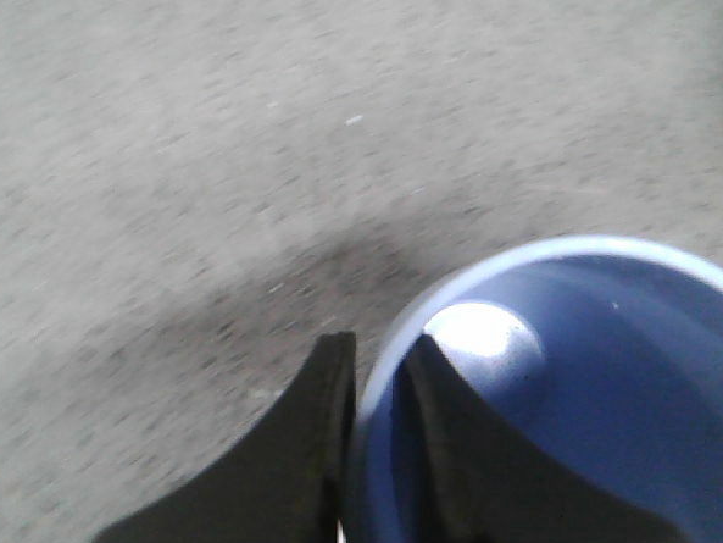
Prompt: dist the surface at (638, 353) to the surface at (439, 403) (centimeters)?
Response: I'd say 7.7 cm.

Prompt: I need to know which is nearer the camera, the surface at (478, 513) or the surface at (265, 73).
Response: The surface at (478, 513), it seems.

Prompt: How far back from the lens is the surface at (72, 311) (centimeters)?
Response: It's roughly 22.5 cm from the lens.

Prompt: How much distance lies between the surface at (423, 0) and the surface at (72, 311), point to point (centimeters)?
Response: ~19.3 cm

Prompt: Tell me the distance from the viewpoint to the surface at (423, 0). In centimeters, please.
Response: Roughly 25.9 cm from the viewpoint.

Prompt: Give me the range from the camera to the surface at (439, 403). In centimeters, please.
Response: I'd estimate 9.1 cm.

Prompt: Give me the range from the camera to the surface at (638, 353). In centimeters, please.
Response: Its depth is about 14.5 cm.

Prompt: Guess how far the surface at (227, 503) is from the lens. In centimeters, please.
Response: About 6.7 cm.

